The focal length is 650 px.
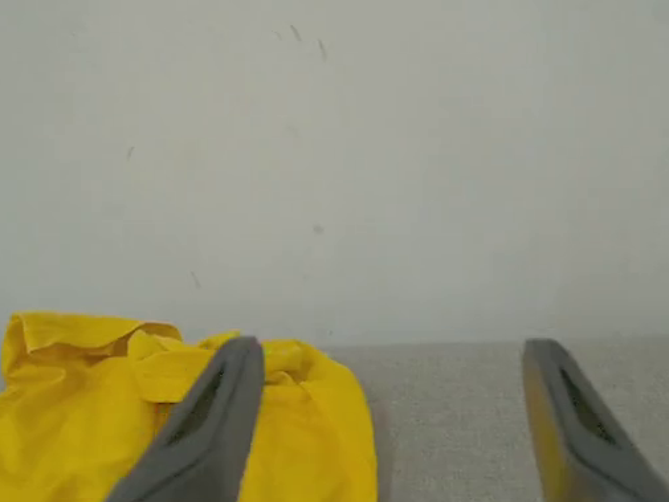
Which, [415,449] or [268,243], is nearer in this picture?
[415,449]

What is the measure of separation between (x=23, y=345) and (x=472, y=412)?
304 millimetres

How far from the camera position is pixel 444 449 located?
35.4cm

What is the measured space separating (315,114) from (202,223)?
5.95 inches

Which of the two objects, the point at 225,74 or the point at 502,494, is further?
the point at 225,74

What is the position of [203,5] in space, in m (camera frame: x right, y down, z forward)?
(-0.102, -0.191, 0.527)

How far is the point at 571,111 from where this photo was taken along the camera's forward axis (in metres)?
0.52

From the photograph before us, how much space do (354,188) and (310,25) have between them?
0.456 ft

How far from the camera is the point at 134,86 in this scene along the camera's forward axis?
564 mm

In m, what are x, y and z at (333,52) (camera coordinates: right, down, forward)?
(-0.001, -0.158, 0.528)

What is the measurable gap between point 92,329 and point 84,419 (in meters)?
0.09

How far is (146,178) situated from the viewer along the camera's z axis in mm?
601

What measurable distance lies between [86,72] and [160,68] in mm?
64

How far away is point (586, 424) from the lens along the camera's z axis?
91 millimetres

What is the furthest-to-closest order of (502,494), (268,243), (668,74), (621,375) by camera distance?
(268,243) → (668,74) → (621,375) → (502,494)

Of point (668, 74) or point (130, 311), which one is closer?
point (668, 74)

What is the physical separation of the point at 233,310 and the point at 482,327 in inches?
9.61

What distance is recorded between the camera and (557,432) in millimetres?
89

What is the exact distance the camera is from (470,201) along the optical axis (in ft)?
1.86

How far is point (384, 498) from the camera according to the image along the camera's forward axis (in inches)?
12.71

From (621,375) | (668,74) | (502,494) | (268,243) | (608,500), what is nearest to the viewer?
(608,500)

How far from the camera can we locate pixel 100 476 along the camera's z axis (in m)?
0.33

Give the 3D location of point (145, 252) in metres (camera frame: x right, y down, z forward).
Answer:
(-0.179, 0.002, 0.636)
